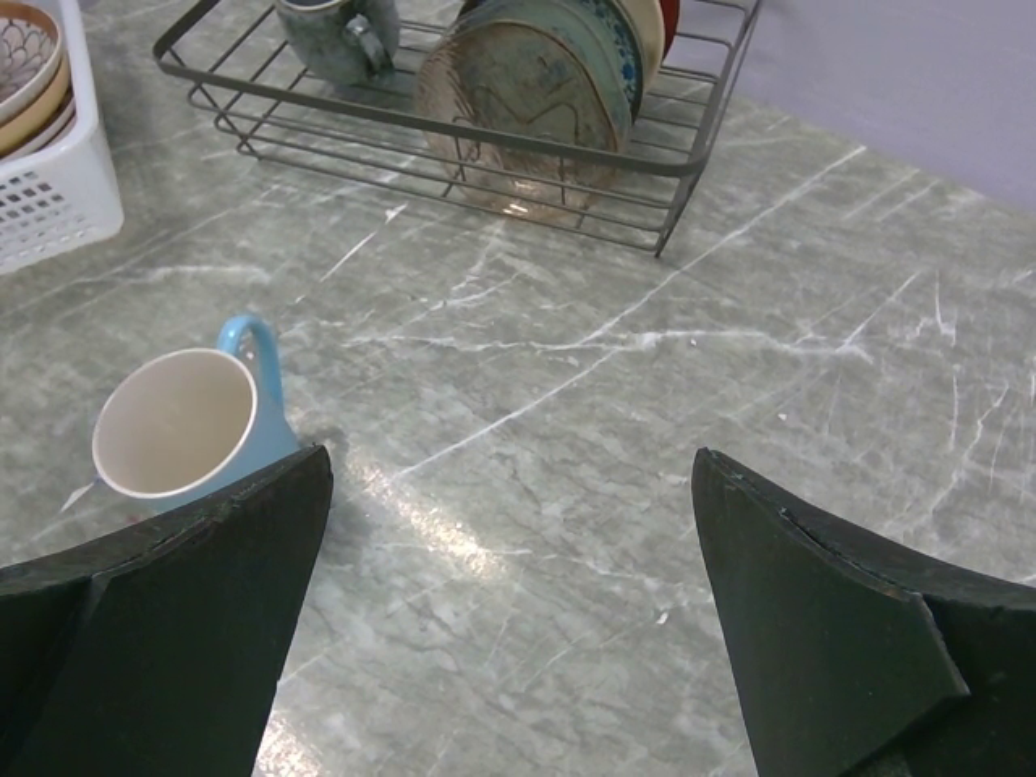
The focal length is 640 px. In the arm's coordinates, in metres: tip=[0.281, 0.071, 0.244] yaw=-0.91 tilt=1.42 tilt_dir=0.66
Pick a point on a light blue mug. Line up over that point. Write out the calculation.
Light blue mug: pixel (188, 424)
Spot straight below the gripper: (545, 638)
Error right in the picture ≈ -0.197 m
Error up in the picture ≈ 0.102 m
Picture right, in the arm's axes = (cos(yaw), sin(yaw)) = (cos(-0.91), sin(-0.91)) = (0.614, -0.790)
Picture up, in the arm's axes = (-sin(yaw), cos(yaw)) = (0.790, 0.614)
Move = error right × picture right + error up × picture up = -0.197 × (0.614, -0.790) + 0.102 × (0.790, 0.614) = (-0.040, 0.218) m
Goal = tip + move = (0.281, 0.071) + (-0.040, 0.218) = (0.241, 0.289) m
Distance to move = √((-0.040)² + 0.218²) = 0.222 m
Lined up to begin with (within 0.02 m)? 0.222 ≥ 0.02, so no
